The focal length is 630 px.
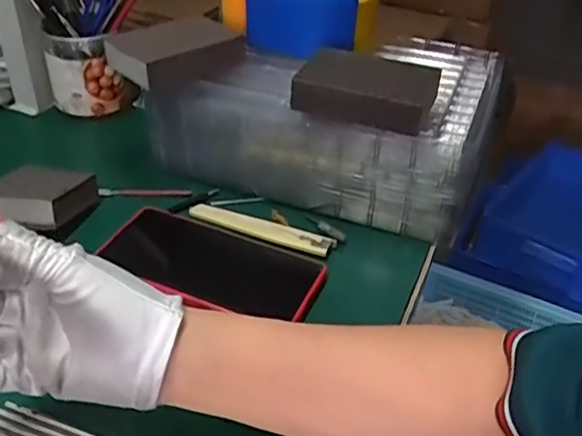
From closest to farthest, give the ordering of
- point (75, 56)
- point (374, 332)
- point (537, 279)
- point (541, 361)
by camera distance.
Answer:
point (541, 361)
point (374, 332)
point (75, 56)
point (537, 279)

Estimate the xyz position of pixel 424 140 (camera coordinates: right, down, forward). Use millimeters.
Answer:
(99, -57, 472)

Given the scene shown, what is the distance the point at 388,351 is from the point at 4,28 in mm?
479

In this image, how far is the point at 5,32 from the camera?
0.598m

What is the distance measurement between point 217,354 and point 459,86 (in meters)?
0.334

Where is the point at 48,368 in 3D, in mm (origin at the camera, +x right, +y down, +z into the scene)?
(-127, 78, 331)

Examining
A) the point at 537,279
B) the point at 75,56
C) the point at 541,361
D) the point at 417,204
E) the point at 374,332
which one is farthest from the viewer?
the point at 537,279

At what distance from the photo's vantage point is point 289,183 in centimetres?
53.1

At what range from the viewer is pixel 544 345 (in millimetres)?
329

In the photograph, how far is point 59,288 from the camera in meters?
0.302

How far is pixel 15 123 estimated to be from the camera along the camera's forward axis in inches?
25.67

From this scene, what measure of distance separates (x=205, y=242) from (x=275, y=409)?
28.6 centimetres

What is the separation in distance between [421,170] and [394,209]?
0.043m

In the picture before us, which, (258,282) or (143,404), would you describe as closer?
(143,404)

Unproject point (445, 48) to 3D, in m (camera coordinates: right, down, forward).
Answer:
(0.142, -0.156, 0.580)

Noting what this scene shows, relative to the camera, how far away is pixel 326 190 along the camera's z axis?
1.709 ft

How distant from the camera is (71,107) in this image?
0.625 m

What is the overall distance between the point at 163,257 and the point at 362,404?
13.07 inches

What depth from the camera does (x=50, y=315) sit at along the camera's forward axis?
0.325 metres

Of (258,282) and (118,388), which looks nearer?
(118,388)

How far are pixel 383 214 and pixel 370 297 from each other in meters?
0.068

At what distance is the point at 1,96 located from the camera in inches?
25.89

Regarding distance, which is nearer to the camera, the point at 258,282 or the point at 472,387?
the point at 472,387
